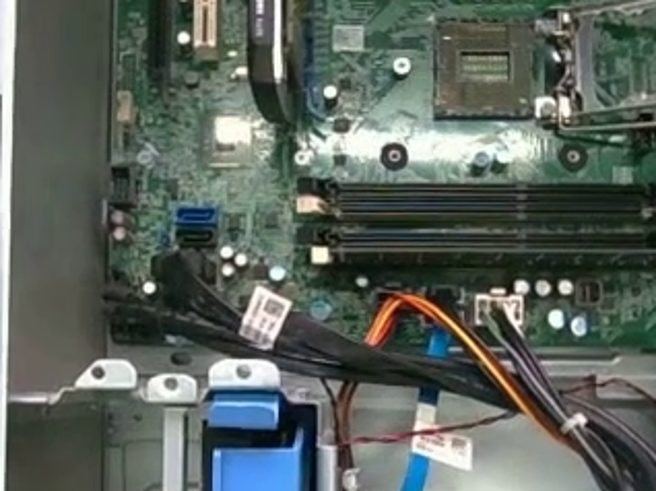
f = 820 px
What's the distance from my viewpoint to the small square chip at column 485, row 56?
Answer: Around 13.6 in.
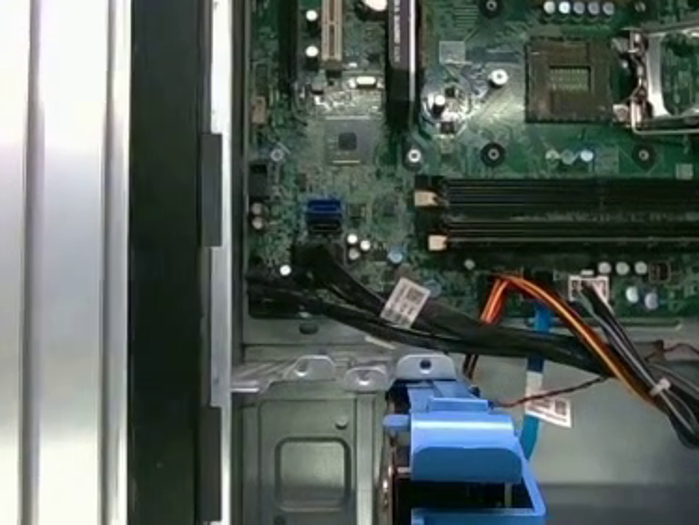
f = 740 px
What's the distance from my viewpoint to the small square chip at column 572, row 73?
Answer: Around 14.4 in.
